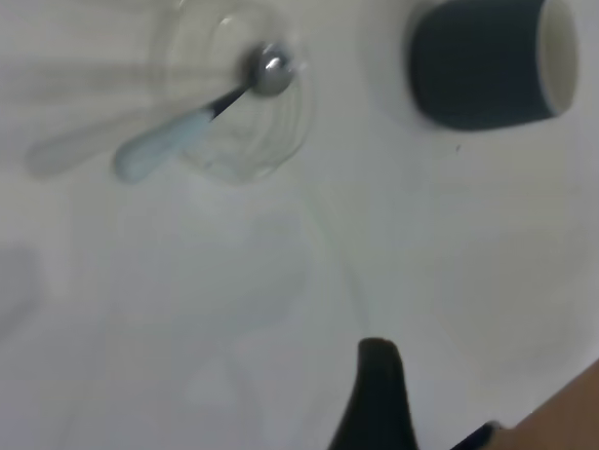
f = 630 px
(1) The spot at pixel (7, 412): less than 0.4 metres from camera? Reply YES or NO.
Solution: YES
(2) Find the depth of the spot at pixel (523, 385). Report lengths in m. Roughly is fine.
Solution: 0.61 metres
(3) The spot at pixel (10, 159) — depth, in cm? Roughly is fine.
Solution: 23 centimetres
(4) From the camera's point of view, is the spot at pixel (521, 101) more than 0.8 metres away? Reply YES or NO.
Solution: NO
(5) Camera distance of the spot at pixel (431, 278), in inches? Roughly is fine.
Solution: 18 inches
